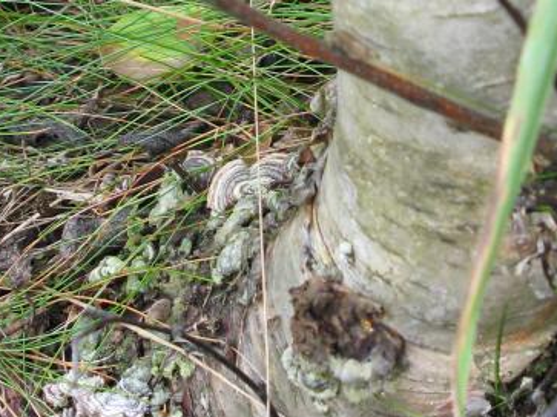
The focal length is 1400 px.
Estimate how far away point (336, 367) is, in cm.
58.2
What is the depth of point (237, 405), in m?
0.660
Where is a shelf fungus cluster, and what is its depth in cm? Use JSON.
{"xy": [115, 413], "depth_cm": 68.4}
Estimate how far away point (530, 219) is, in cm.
51.9
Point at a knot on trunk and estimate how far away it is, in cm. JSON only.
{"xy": [339, 338], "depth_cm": 57.3}
